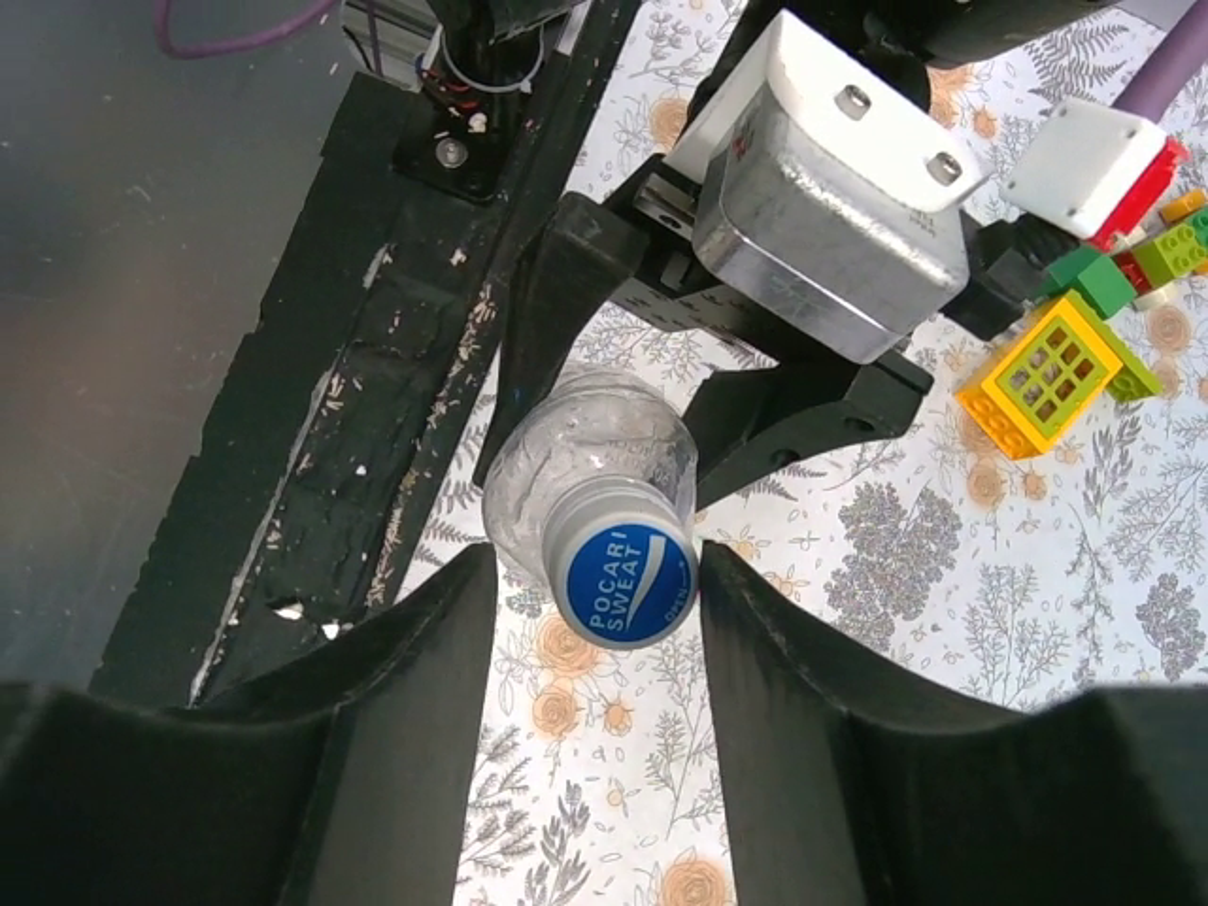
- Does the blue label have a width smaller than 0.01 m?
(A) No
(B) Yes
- A
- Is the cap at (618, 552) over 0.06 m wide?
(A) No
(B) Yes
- A
